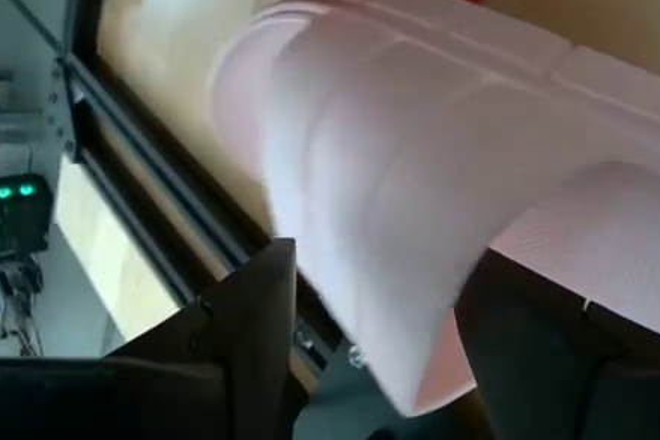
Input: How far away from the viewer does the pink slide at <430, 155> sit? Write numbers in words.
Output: nine centimetres
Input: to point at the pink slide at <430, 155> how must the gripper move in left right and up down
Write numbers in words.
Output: one centimetre to the right and three centimetres up
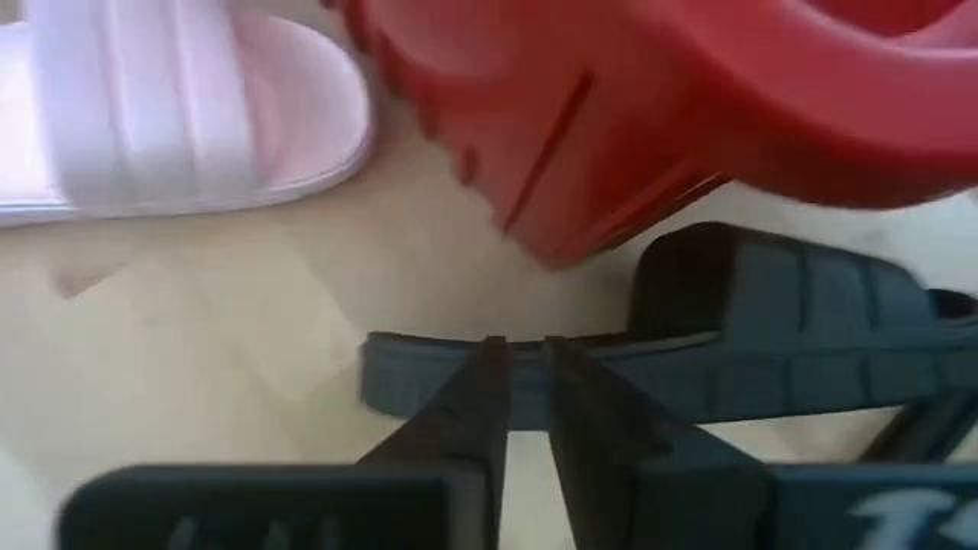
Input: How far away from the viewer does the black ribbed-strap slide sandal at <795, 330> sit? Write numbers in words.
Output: seventeen centimetres
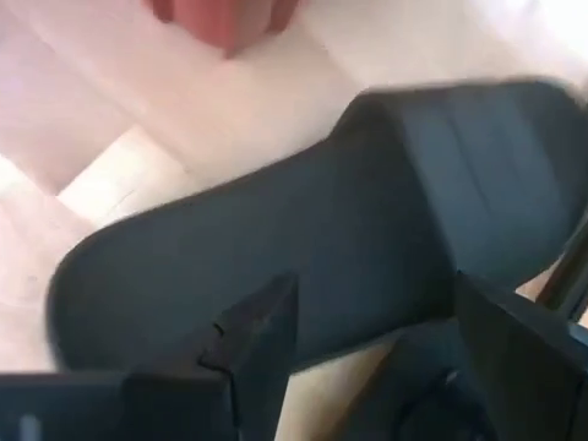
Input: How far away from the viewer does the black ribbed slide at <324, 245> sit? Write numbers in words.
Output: seventeen centimetres
